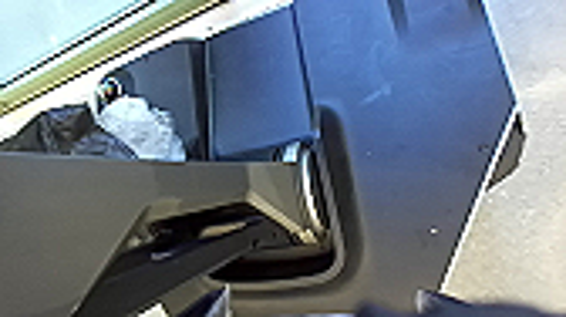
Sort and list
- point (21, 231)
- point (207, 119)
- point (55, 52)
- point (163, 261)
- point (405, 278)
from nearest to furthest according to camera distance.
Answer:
point (21, 231)
point (163, 261)
point (405, 278)
point (207, 119)
point (55, 52)

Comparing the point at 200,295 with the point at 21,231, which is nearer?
the point at 21,231

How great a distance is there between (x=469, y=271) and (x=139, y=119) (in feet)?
2.164

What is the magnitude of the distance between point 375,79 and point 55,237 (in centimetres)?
36.3

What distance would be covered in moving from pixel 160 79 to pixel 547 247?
77.1 centimetres

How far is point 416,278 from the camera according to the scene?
34.0 centimetres

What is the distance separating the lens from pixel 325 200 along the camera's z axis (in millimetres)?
374

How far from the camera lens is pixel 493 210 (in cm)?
59.9

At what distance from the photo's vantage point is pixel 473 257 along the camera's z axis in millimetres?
610

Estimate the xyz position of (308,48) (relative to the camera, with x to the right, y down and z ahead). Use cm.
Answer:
(3.7, -15.6, 43.0)

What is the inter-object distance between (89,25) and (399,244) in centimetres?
95.8

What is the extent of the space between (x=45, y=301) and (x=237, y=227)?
0.160 metres

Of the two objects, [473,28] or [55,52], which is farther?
[55,52]

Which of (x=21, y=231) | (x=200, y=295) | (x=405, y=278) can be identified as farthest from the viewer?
(x=200, y=295)

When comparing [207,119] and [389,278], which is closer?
[389,278]

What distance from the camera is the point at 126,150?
0.335 m

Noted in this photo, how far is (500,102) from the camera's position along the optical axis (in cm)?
33.5

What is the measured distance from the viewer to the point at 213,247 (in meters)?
0.228

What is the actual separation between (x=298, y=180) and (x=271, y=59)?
22.5 centimetres

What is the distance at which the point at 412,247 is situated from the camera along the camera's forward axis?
0.343 meters

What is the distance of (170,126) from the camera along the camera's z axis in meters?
0.408

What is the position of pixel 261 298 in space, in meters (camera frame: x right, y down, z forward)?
(-0.026, 0.175, 0.382)

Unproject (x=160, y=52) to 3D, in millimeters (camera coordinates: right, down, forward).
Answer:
(-216, -189, 538)
